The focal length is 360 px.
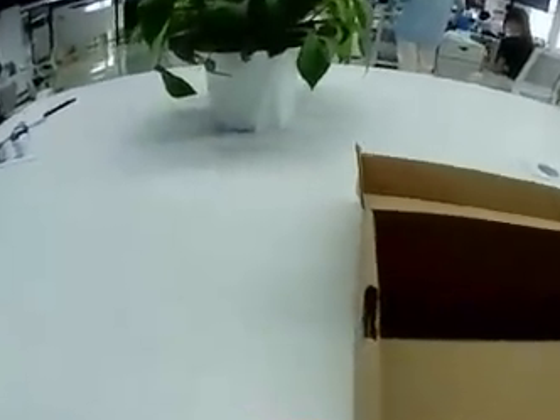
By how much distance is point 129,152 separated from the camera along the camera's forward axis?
52.3 centimetres

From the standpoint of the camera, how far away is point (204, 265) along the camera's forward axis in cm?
30.1

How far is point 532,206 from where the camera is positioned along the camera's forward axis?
31.0cm

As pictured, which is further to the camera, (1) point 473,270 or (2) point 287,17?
(2) point 287,17

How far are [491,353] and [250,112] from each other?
45.4cm

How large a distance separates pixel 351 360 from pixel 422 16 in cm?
269.6

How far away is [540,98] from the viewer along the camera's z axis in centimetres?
195.4

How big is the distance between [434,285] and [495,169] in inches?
12.79

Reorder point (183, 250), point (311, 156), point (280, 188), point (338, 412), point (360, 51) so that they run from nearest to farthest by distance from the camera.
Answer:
point (338, 412)
point (183, 250)
point (280, 188)
point (311, 156)
point (360, 51)

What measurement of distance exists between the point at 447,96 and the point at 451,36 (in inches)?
91.05

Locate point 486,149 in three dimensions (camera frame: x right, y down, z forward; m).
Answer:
(0.324, -0.110, 0.499)

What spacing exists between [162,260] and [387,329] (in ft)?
0.672

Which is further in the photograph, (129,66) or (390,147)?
(129,66)

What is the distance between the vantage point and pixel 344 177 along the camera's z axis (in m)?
0.413

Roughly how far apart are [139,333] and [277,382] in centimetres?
11.6

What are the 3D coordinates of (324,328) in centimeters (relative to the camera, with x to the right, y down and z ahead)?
(3.0, 8.3, 23.9)

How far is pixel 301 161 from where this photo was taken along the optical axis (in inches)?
17.79

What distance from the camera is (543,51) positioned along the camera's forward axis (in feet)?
5.556

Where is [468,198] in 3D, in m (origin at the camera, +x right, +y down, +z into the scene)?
(0.187, -0.016, 0.323)

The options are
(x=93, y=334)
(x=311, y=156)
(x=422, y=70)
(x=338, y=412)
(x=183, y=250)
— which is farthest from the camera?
(x=422, y=70)

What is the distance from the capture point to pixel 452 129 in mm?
564

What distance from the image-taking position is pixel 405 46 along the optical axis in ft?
8.007
